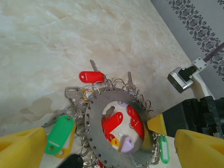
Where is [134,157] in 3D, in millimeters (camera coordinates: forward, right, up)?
(206, 38, -110)

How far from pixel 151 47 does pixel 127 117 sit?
26.7 cm

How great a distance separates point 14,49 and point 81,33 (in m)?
0.129

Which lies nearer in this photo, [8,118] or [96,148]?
[8,118]

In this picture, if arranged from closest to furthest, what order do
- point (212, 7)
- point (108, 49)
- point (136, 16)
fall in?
point (108, 49) < point (136, 16) < point (212, 7)

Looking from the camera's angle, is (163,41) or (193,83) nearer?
(193,83)

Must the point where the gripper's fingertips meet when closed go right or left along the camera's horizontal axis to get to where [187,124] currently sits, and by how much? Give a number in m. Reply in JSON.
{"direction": "right", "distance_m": 0.111}

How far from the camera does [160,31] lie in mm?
526

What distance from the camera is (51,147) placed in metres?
0.163

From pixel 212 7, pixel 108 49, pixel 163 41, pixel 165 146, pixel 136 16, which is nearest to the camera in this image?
pixel 165 146

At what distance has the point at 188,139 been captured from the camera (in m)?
0.079

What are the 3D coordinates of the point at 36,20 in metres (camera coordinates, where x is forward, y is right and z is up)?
(0.236, -0.126, 0.112)

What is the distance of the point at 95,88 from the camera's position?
0.241 meters

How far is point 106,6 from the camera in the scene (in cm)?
38.7

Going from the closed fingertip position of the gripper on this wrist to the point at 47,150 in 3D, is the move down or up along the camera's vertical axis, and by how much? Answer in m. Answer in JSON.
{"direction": "down", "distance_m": 0.042}

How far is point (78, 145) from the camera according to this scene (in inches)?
7.20

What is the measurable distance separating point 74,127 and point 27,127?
0.056 meters

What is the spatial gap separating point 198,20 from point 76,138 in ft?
2.214

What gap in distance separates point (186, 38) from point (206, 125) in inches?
22.09

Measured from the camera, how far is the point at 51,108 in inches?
7.30

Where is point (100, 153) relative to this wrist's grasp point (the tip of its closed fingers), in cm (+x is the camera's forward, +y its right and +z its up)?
(8.9, -1.3, -5.7)

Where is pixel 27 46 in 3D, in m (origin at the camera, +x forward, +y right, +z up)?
(0.206, -0.125, 0.059)

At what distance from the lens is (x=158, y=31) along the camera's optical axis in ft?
1.708

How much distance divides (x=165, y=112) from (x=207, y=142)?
15.9 centimetres

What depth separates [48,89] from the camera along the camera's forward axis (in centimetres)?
19.5

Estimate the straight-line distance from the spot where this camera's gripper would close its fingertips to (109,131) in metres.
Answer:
0.127

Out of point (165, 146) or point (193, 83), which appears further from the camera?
point (165, 146)
